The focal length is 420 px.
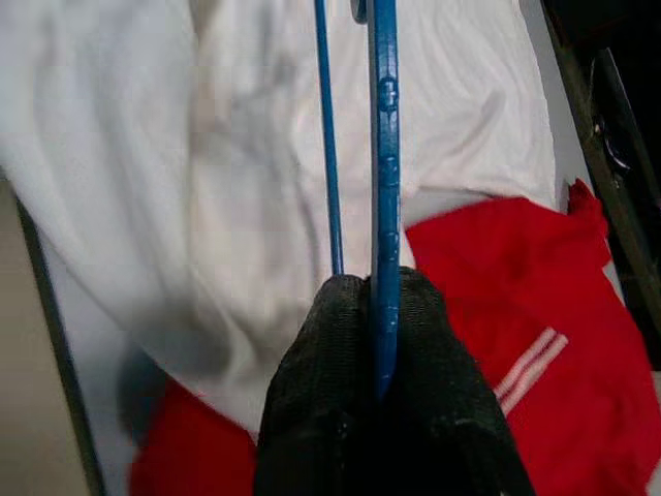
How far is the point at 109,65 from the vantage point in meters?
0.126

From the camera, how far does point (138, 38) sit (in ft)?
0.437

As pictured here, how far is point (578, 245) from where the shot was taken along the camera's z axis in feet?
1.241

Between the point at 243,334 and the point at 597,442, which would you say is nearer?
the point at 243,334

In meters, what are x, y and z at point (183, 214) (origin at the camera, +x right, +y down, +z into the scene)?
(-0.049, -0.010, 0.133)

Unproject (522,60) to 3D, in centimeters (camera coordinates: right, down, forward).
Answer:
(21.2, -21.0, 47.3)

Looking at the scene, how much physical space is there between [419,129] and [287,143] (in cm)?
12.2

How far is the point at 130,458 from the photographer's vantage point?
0.131m

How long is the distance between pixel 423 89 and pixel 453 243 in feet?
0.377

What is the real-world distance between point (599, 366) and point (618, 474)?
83mm

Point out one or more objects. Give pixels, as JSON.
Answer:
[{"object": "hanger", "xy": [385, 125]}]

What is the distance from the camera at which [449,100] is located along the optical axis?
1.009ft

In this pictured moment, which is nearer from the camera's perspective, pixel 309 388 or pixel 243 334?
pixel 309 388

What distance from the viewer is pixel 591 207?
47.9 centimetres

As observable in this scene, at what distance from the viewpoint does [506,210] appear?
29.8 centimetres

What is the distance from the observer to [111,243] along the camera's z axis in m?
0.119

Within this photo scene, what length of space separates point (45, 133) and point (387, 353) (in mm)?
111

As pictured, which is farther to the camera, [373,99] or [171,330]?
[171,330]
